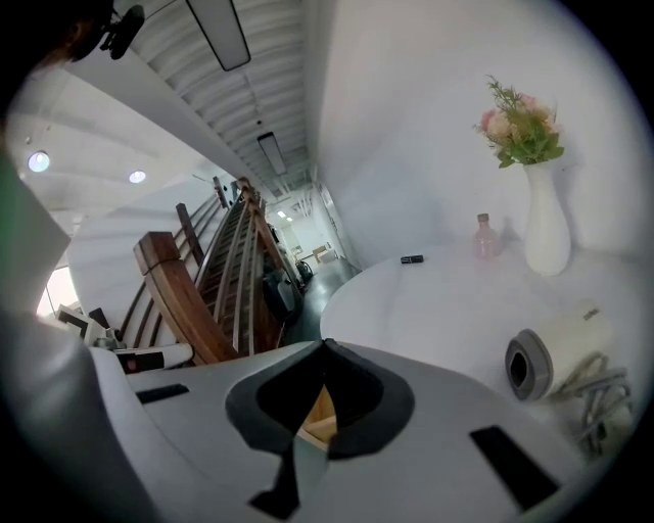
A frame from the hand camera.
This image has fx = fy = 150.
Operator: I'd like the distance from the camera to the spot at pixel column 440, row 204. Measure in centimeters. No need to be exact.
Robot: 55
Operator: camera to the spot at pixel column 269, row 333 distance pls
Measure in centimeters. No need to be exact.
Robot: 142
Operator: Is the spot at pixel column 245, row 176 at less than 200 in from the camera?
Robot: Yes.
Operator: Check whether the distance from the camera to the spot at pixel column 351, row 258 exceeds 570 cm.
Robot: No.
